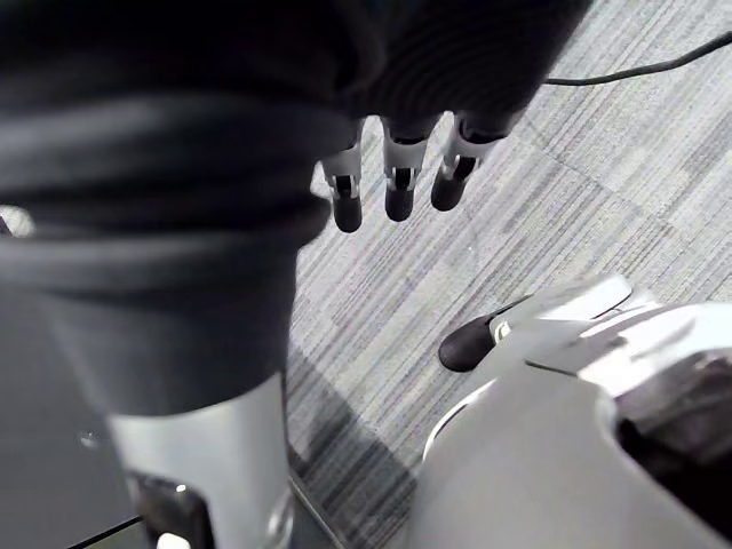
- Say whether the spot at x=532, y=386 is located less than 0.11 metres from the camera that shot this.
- Nope.
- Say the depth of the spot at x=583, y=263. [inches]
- 21.3 inches.
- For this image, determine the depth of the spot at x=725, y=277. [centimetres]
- 48.2 centimetres.
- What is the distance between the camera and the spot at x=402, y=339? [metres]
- 0.622 metres.
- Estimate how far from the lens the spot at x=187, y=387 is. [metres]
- 0.065 metres.
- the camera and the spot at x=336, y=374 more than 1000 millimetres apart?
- Nope.
